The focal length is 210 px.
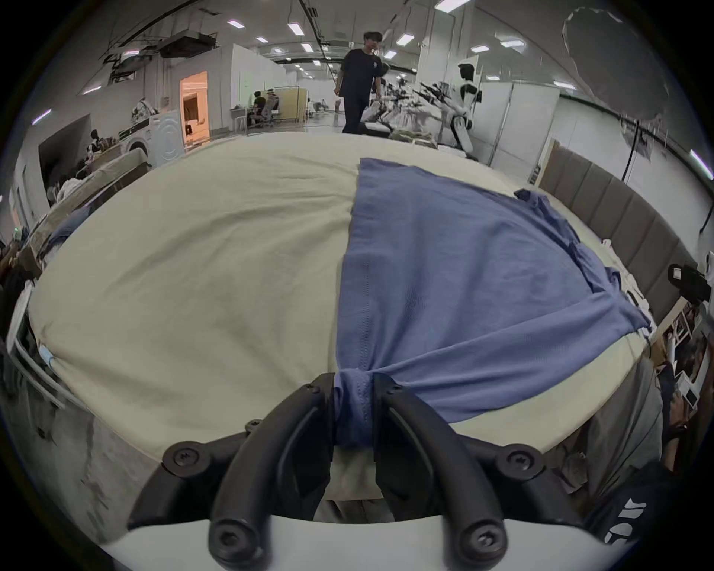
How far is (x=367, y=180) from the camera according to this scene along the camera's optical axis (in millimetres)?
307

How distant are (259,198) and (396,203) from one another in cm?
18.1

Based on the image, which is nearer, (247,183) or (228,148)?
(247,183)

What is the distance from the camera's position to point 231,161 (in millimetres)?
392

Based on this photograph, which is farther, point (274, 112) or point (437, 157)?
point (274, 112)

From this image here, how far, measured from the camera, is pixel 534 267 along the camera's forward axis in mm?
215

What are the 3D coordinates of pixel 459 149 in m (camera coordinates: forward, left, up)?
(2.128, -1.313, 1.758)

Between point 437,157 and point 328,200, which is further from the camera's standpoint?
point 437,157

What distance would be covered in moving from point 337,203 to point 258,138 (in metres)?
0.751

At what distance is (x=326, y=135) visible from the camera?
72.7 cm

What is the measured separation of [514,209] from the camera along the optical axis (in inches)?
13.96

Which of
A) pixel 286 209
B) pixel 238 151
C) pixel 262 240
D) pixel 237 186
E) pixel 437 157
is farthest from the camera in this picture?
pixel 437 157

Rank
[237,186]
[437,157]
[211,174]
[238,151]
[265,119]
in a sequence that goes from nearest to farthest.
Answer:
[237,186], [211,174], [238,151], [437,157], [265,119]

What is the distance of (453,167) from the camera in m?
0.563

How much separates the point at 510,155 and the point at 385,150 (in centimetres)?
310.0

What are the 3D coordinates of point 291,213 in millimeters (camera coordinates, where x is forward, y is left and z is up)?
(225, 75, 83)

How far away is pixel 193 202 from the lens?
9.33 inches

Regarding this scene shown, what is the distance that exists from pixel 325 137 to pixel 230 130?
266.08 inches

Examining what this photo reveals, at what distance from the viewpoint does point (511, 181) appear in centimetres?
69.3

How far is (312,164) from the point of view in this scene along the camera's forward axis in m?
0.365

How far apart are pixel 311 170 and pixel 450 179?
0.294 meters

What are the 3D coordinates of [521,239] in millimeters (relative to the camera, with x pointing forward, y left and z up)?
(256, -251, 71)

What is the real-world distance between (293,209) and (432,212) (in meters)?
0.176
